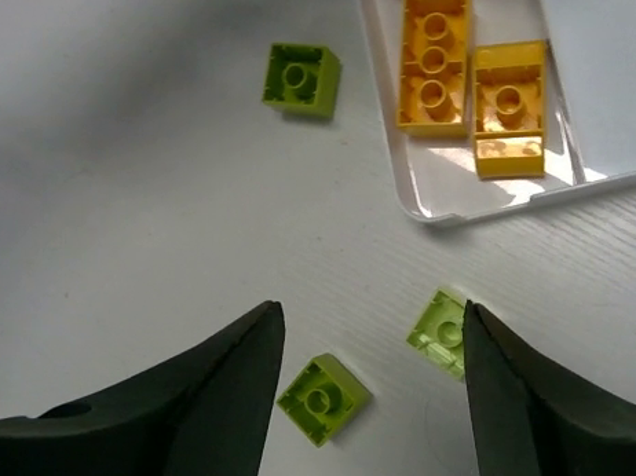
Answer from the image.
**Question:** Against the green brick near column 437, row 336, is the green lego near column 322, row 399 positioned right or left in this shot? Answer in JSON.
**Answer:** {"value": "left"}

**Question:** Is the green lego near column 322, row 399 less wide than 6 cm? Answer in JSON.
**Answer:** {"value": true}

